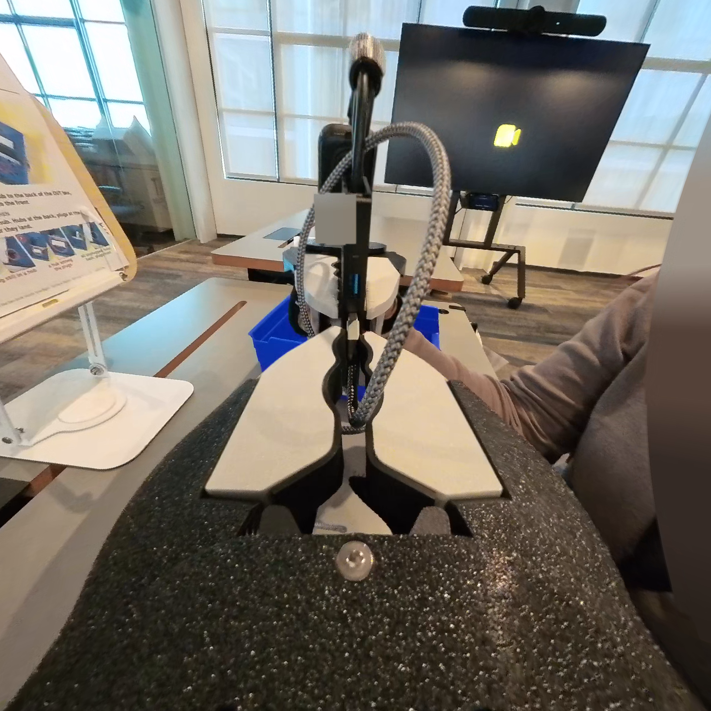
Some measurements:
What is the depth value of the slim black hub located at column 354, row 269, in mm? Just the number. 129
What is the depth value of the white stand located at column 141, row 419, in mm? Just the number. 410
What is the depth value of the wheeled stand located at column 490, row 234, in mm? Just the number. 2748
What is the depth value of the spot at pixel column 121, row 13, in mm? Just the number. 3035
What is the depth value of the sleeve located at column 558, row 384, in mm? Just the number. 334
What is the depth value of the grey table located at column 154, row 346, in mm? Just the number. 573
